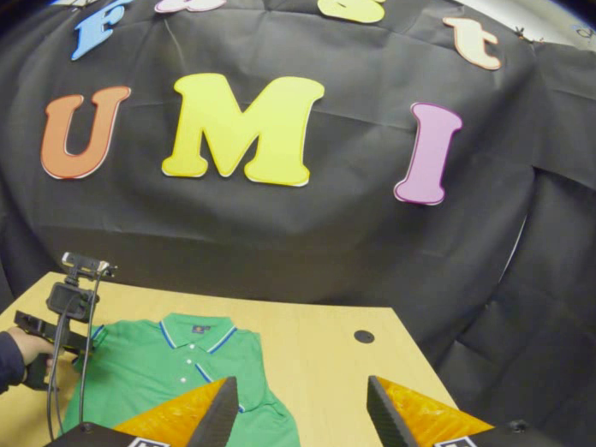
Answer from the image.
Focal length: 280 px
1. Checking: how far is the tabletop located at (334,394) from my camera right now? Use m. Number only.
0.414
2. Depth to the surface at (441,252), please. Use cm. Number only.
72.3
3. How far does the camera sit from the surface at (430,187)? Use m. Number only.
0.669
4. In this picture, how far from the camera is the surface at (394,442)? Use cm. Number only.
7.2
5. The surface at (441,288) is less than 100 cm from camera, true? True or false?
True.
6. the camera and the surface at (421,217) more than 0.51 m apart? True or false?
True.
